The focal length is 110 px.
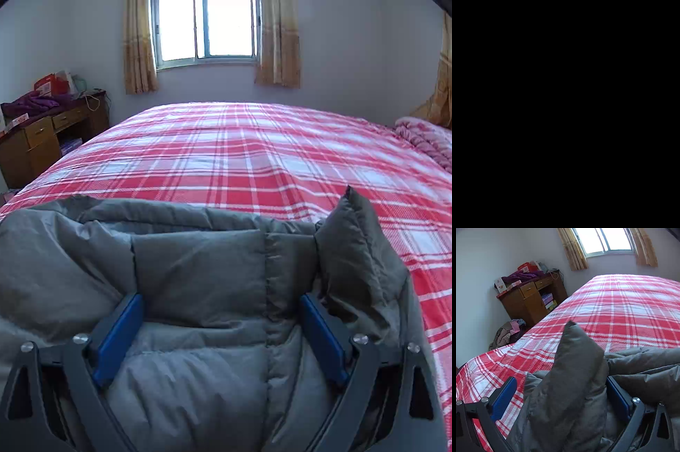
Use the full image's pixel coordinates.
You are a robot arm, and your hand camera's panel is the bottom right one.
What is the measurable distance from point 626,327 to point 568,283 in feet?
6.85

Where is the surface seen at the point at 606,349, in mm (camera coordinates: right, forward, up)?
(67, 177, -16)

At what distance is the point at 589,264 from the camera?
154.1 cm

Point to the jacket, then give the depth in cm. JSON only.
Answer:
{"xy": [576, 374], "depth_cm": 6.9}

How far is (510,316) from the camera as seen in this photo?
156.9 centimetres

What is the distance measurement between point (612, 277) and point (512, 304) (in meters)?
1.33

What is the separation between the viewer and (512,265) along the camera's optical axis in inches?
56.55

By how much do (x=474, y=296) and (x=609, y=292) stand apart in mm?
1676

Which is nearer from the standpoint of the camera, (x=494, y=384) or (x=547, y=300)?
(x=494, y=384)

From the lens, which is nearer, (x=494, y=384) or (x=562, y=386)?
(x=562, y=386)

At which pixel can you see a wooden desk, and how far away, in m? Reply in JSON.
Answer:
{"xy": [531, 300], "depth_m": 1.317}

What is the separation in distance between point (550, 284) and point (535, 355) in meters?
1.84

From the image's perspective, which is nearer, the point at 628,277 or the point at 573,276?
the point at 628,277

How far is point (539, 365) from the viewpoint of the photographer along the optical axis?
0.614 feet

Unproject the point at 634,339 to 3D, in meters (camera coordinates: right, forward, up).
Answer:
(0.127, 0.172, 0.003)

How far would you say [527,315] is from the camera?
1.39 metres

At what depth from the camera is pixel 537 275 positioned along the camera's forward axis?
135.3cm

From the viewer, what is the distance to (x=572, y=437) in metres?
0.05

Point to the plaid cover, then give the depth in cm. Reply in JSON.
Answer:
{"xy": [627, 310], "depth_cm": 25.2}

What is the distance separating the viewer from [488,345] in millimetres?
1270
